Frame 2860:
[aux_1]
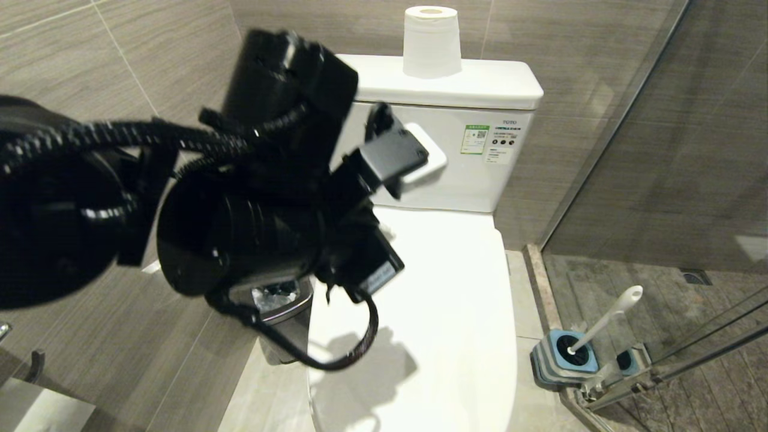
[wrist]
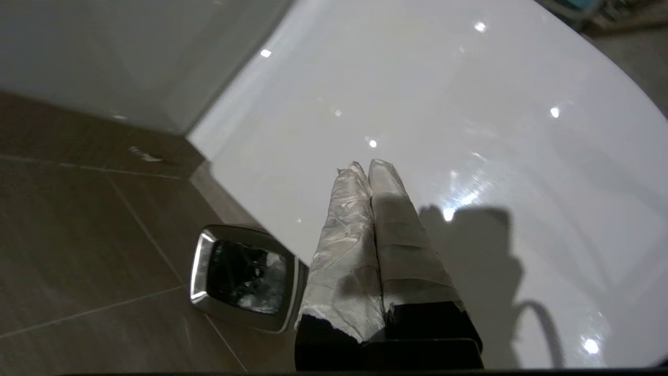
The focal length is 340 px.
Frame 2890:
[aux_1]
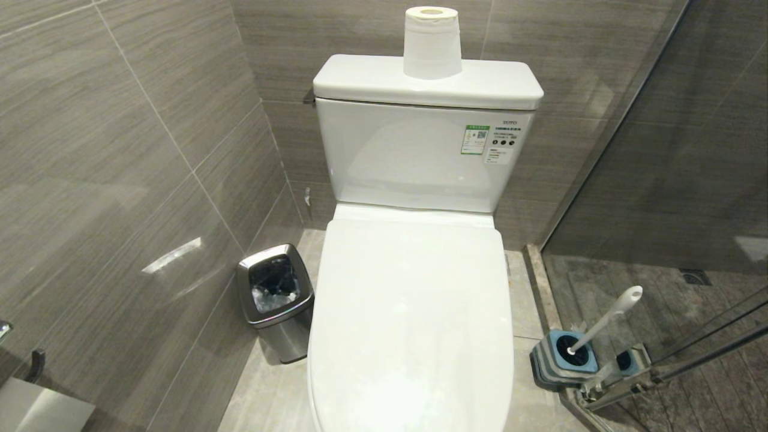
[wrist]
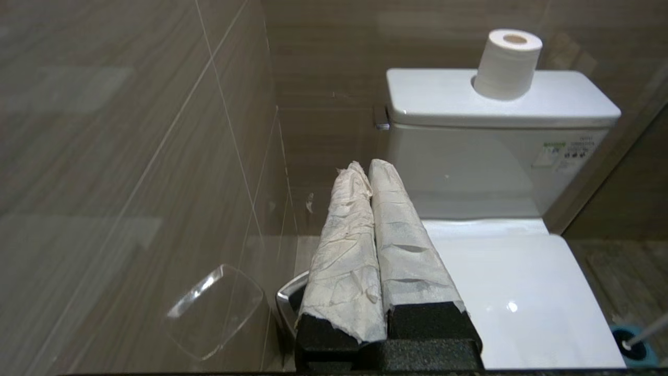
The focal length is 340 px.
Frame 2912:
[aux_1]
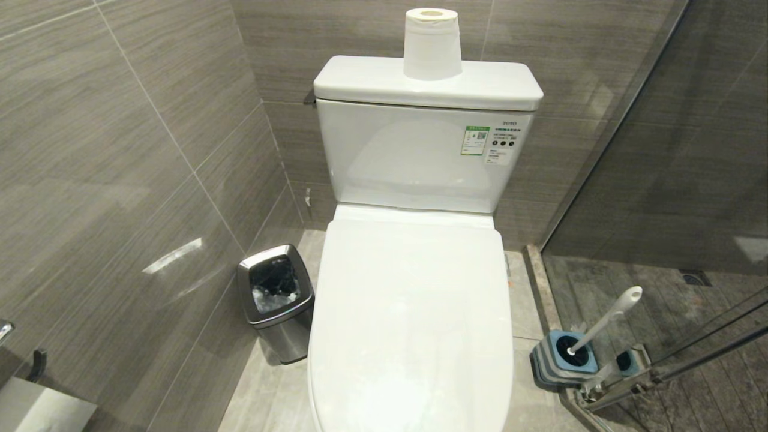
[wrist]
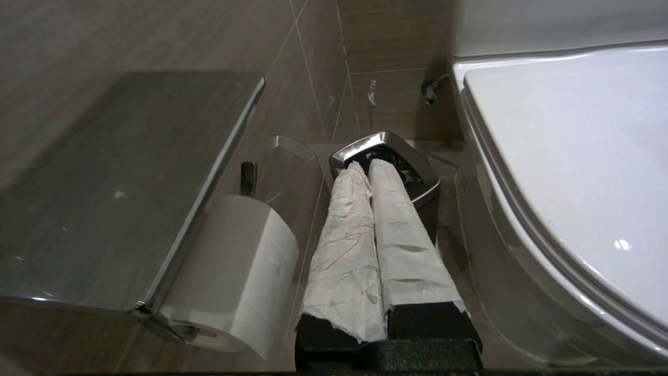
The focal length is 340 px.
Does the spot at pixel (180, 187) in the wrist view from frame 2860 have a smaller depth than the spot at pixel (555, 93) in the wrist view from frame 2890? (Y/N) N
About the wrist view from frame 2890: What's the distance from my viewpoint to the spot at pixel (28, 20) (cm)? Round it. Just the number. 18
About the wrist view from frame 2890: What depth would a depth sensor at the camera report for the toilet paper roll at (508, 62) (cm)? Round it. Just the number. 60
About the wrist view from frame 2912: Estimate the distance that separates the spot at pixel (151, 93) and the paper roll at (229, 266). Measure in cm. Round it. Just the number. 13
